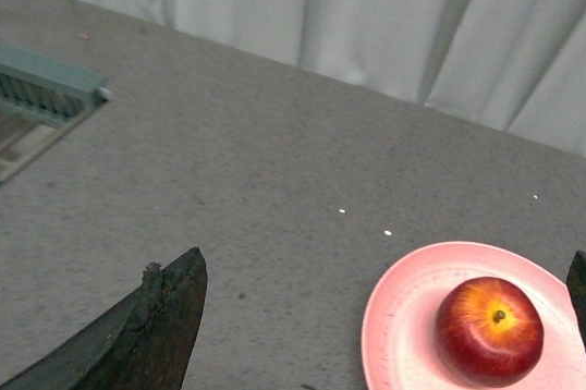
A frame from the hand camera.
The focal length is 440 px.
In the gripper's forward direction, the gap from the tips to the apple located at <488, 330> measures 13.9 cm.
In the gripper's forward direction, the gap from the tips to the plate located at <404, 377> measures 14.3 cm.
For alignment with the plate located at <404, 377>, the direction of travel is right.
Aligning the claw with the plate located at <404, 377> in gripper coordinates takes 3.8 cm to the right and 23.6 cm down.
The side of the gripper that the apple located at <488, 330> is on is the right.
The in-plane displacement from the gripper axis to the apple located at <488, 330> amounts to 9.4 cm to the right and 17.9 cm down.
